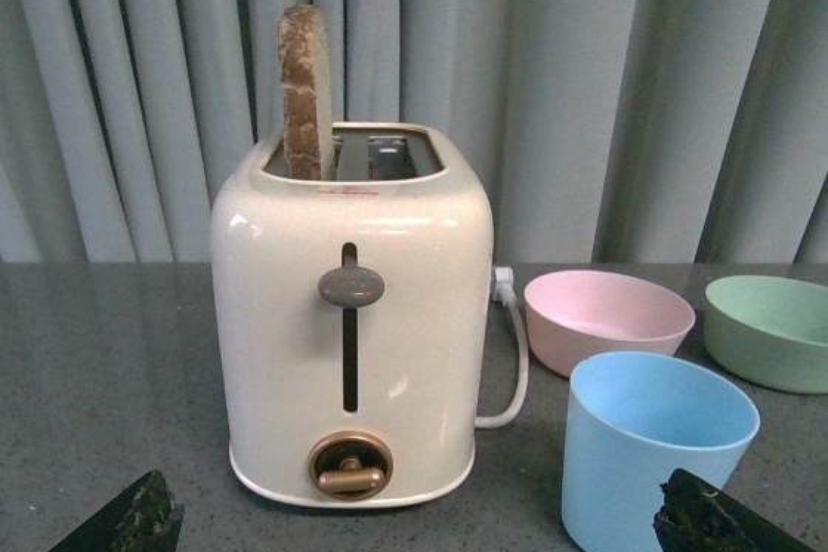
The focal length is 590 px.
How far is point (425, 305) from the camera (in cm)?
24.3
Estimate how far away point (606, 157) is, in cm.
55.9
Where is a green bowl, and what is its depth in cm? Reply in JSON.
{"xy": [790, 342], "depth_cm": 38.2}
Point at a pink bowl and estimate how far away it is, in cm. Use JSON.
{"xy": [583, 312], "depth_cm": 48.5}
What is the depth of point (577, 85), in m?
0.52
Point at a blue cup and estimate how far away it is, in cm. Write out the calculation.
Location: (648, 413)
Opposite edges: (578, 544), (688, 363)
Apparent span = √((688 − 578)² + (544 − 363)²) = 212 px
Actual span ≈ 10.1 cm
Depth = focal length × actual span ÷ apparent span = 590 × 10.1 ÷ 212 = 28.1 cm
